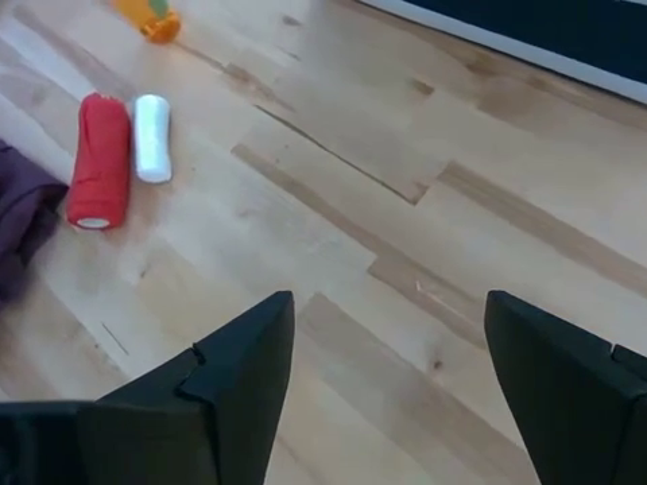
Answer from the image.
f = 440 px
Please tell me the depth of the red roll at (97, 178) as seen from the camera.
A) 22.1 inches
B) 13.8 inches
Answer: B
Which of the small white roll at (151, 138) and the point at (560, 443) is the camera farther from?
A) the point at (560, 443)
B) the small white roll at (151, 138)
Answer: B
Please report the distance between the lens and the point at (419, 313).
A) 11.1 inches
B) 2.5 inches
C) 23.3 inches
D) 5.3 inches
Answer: A
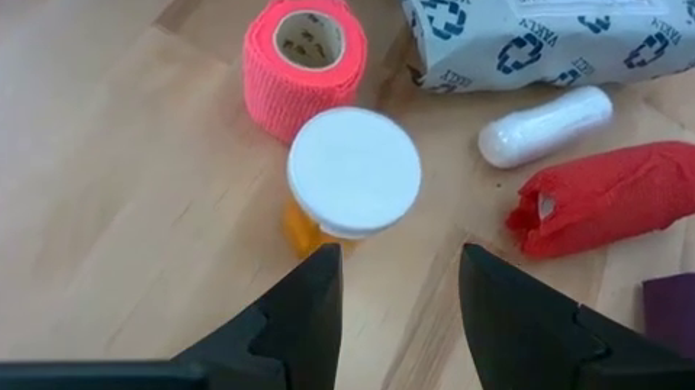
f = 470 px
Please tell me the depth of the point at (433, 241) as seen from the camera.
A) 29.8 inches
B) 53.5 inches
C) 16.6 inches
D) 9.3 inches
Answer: D
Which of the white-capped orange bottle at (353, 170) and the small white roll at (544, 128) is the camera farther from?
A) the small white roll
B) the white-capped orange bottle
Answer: A
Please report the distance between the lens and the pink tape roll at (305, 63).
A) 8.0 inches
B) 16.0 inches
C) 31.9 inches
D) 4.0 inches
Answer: A
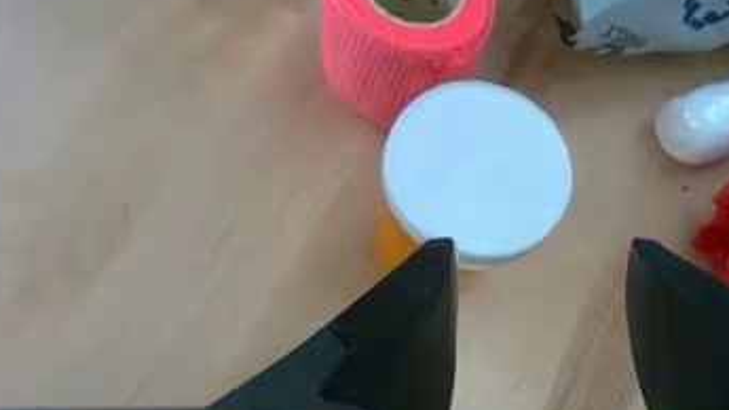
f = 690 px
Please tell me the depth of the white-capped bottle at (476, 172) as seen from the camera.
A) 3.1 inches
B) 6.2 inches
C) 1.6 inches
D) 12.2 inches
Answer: B
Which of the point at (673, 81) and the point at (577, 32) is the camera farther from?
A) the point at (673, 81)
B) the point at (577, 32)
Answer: A
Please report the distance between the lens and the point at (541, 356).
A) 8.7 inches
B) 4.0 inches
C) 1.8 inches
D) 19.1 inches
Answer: A
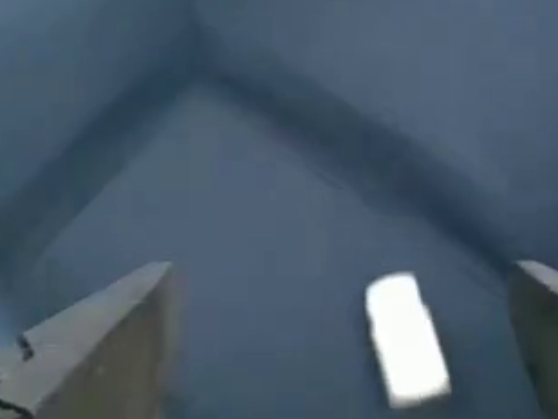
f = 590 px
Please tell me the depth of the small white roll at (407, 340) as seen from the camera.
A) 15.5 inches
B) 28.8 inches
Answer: A
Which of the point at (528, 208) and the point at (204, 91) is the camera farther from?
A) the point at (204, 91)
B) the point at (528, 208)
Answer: A
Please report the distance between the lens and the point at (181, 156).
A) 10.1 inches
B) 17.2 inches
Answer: B
